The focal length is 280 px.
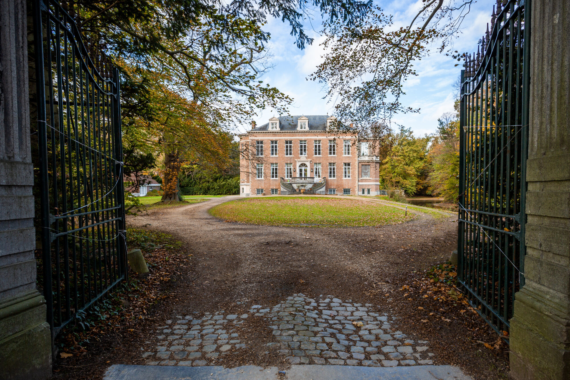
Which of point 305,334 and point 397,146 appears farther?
point 397,146

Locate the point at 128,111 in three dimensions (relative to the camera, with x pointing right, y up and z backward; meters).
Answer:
(-2.96, 1.49, -5.25)

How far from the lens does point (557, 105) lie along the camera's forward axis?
2.07m

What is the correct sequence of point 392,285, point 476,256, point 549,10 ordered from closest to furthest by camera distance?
point 549,10 → point 476,256 → point 392,285

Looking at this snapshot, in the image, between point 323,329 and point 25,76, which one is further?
point 323,329

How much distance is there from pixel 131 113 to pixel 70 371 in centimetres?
451

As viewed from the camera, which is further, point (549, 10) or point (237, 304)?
point (237, 304)

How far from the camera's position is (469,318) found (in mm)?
3189

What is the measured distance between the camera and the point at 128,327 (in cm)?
314

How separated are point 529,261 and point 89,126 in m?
4.41

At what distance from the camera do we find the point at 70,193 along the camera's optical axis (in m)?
2.68

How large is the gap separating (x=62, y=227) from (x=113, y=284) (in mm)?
1299

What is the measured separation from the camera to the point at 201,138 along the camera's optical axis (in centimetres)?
1233

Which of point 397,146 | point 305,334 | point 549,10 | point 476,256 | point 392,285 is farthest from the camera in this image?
point 397,146

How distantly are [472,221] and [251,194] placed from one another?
31711 mm

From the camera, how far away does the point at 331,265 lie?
18.0 feet

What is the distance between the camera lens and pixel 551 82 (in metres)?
2.13

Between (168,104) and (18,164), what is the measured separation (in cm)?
690

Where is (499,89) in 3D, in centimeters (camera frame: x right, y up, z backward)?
(233, 109, -303)

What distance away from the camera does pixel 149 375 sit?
2.31 meters

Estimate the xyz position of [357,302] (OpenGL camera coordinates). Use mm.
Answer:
(1003, -1551, -3838)

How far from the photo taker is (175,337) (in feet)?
9.71

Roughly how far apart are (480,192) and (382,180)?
3560cm
